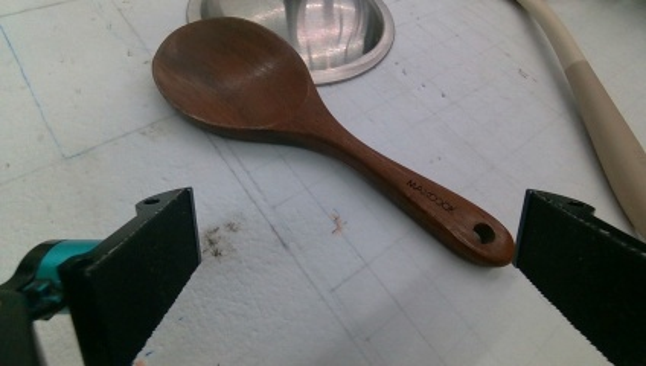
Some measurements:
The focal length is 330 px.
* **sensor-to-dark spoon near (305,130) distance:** 6.6 inches.
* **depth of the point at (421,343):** 5.4 inches.
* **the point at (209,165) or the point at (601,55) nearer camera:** The point at (209,165).
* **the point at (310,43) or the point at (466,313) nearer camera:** The point at (466,313).
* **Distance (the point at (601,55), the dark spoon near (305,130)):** 10.4 inches.
